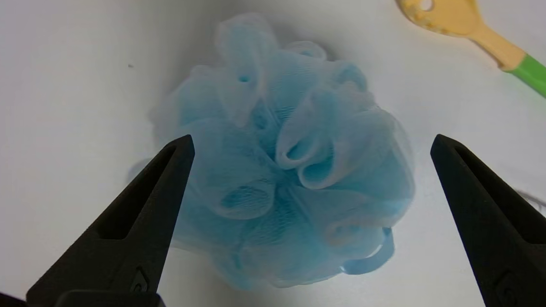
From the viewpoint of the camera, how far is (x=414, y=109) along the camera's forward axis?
22.8cm

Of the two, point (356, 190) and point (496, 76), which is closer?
point (356, 190)

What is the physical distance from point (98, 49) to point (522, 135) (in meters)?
0.319

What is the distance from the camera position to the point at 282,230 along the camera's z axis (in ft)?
0.413

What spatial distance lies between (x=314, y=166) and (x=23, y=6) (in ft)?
0.745

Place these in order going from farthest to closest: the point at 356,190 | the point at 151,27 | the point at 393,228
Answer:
the point at 393,228, the point at 151,27, the point at 356,190

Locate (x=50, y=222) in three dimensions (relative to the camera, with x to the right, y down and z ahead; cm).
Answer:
(-16.2, 5.0, 23.1)

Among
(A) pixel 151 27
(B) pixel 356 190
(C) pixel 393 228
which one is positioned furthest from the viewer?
(C) pixel 393 228

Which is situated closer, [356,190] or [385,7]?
[356,190]

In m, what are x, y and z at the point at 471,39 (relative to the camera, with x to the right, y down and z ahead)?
(0.141, -0.081, 0.216)

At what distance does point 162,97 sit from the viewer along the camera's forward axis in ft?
0.728

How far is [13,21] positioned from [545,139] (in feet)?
1.291

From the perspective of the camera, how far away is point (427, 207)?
0.239 meters

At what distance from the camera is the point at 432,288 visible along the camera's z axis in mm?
249

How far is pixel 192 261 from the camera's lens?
238 mm

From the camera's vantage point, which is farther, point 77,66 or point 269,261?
point 77,66

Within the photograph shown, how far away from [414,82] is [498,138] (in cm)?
8.2

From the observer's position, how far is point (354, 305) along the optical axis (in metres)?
0.248

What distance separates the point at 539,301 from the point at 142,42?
0.237 m

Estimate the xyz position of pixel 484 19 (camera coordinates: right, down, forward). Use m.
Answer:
(0.154, -0.098, 0.221)

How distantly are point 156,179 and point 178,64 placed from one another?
14.5 centimetres

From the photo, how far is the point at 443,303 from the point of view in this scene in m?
0.251

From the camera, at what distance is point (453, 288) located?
249 millimetres
